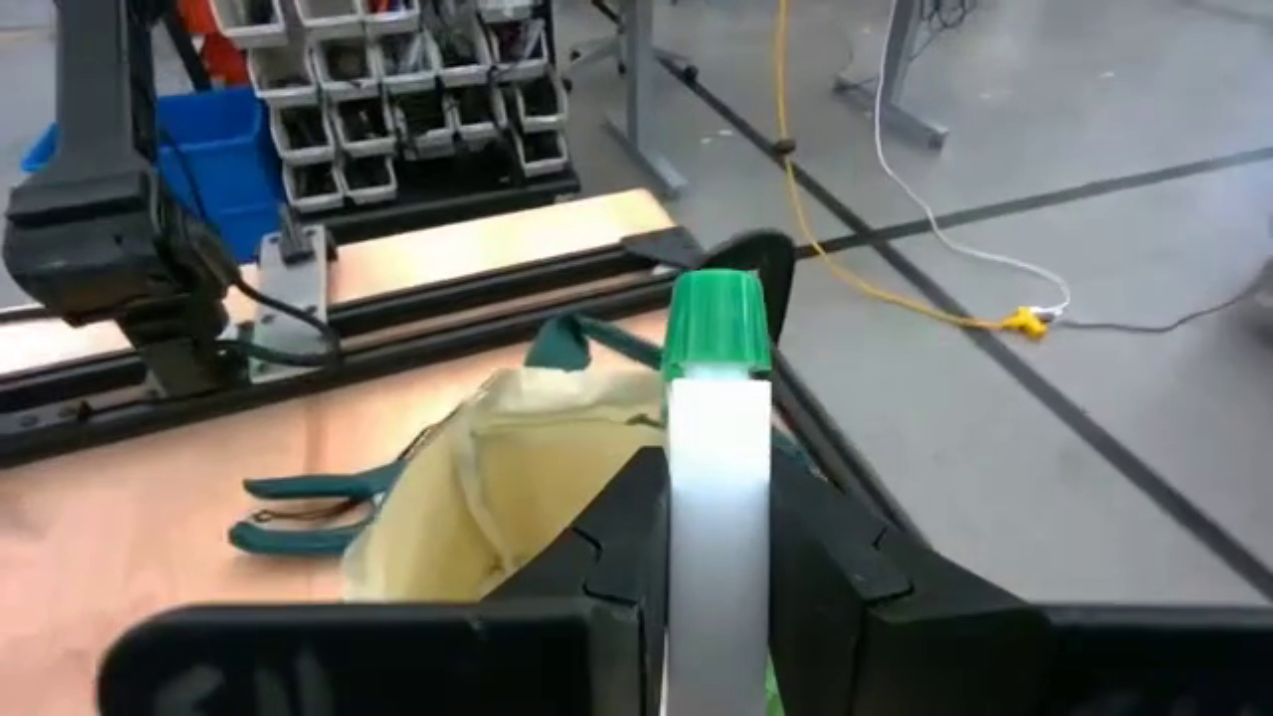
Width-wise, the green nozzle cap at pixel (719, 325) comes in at 1.5 centimetres.
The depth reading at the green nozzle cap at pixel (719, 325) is 9.3 centimetres.
